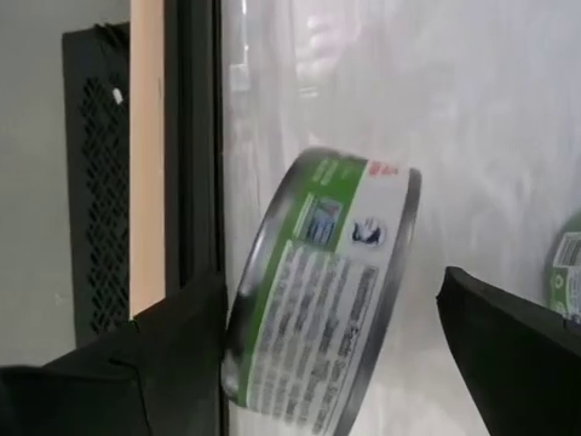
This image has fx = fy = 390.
In this picture, how far from the camera is the spot at (332, 101) (centimetres)? Use a full sentence.
The scene depth at the spot at (332, 101) is 17.5 centimetres.
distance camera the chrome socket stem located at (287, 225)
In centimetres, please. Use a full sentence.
I can't answer that: there isn't a chrome socket stem in the photo.
Am I right that the spot at (341, 218) is closer to the camera than the spot at (540, 396), or not? Reply YES or NO.
NO
How far is the tilted green tin located at (321, 297) from me, looking through this camera (centimetres)? Use a full sentence.
The tilted green tin located at (321, 297) lies at roughly 8.5 centimetres from the camera.
